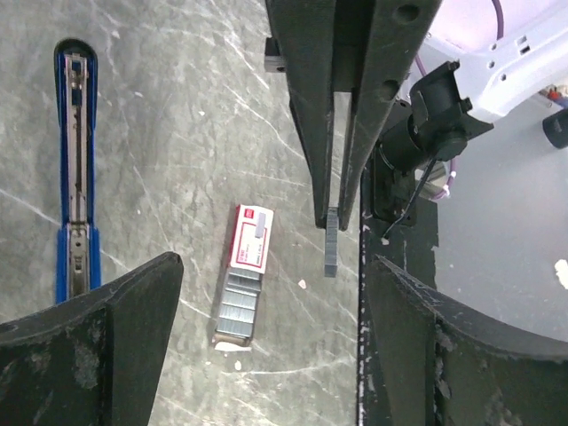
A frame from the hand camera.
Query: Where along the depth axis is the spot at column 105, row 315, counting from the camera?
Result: 8.8cm
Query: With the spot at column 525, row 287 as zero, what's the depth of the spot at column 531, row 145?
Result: 13.5cm
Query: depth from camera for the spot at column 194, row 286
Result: 36.4cm
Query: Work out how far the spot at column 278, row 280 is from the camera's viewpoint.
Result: 40.2cm
